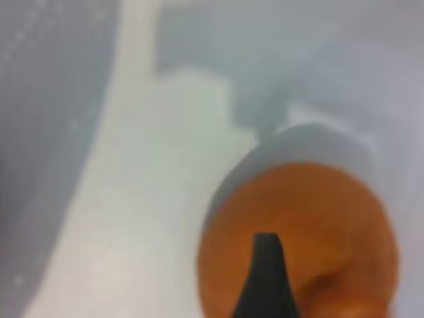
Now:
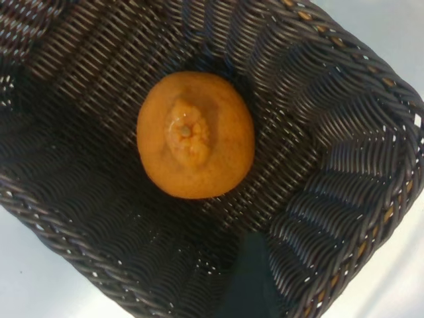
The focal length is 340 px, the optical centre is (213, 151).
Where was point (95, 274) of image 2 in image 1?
out of view
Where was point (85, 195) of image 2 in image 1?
out of view
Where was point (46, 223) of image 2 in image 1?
out of view
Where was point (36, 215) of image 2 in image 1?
out of view
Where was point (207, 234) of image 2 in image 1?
out of view
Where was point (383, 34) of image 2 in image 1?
out of view
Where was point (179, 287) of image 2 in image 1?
out of view
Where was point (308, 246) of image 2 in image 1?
out of view
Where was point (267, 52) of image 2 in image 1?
out of view
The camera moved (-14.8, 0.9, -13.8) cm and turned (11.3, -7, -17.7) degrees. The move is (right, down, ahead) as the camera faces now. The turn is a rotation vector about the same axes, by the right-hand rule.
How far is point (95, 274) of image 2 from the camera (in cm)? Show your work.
Match in image 1: out of view, so can't triangulate
Depth by eye ≈ 23.4 cm
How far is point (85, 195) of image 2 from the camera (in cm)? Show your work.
Match in image 1: out of view, so can't triangulate
Depth by eye ≈ 27.5 cm
